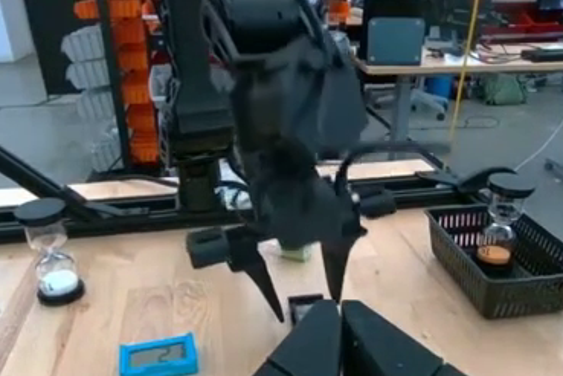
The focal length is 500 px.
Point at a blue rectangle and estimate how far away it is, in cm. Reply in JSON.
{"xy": [170, 369], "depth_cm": 40.6}
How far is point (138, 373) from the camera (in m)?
0.399
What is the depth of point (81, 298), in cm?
50.9
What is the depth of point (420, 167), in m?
0.791
